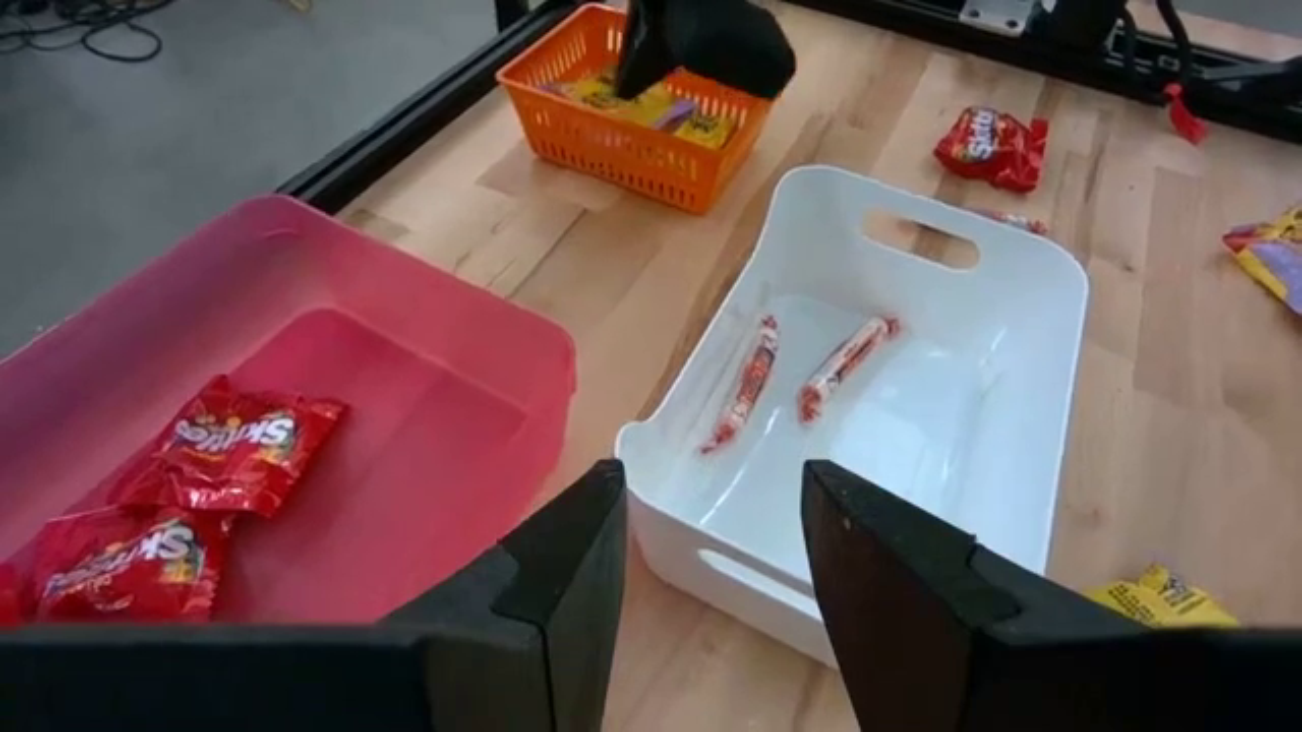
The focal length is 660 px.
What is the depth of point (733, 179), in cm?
43.0
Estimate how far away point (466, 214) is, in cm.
40.1
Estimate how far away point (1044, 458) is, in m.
0.228
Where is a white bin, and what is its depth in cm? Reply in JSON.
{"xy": [1018, 326], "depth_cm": 30.7}
